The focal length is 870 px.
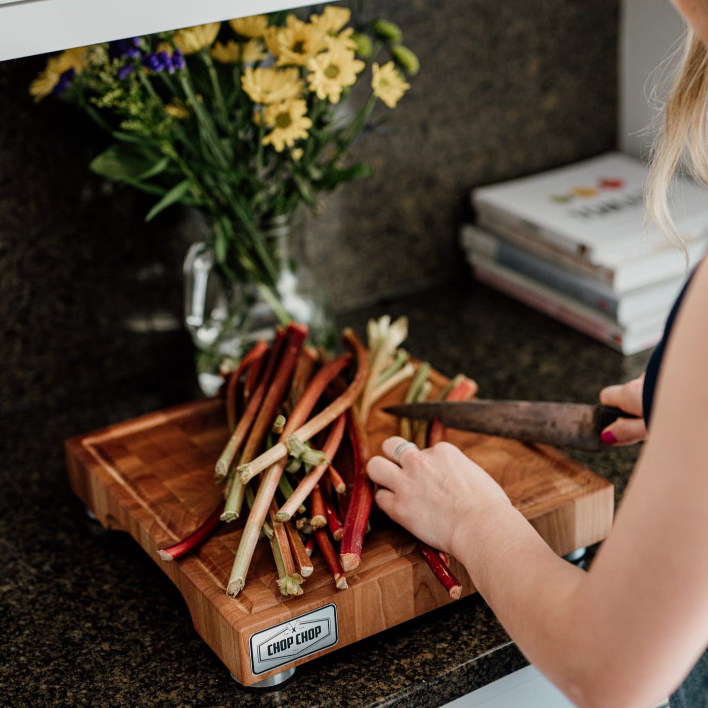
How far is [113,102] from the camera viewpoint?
1.00 meters

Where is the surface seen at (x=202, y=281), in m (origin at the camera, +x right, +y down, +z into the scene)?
(-0.21, -0.10, 1.22)

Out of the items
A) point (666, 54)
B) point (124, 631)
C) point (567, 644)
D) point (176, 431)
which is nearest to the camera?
point (567, 644)

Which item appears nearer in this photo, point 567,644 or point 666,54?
point 567,644

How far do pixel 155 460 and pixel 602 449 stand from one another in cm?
53

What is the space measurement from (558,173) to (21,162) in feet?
3.05

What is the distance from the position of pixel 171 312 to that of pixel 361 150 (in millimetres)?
413

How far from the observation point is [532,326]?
1.47 meters

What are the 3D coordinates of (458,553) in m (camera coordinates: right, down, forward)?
(0.09, 0.18, 0.77)

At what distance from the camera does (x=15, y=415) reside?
1306 millimetres

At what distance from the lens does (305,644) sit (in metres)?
0.78

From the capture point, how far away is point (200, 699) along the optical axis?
79cm

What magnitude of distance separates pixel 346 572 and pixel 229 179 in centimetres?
54

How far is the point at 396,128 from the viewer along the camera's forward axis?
1472 mm

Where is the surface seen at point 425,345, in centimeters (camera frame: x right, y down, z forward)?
(12, -1, 143)

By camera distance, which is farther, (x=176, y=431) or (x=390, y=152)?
(x=390, y=152)

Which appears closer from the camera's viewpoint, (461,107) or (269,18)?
(269,18)

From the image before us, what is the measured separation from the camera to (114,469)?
3.35 ft

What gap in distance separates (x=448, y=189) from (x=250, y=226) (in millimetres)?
546

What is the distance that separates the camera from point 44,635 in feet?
2.91

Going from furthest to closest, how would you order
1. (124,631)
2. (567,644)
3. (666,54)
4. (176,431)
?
(666,54) → (176,431) → (124,631) → (567,644)

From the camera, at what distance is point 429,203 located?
1564mm

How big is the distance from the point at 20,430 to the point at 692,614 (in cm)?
101
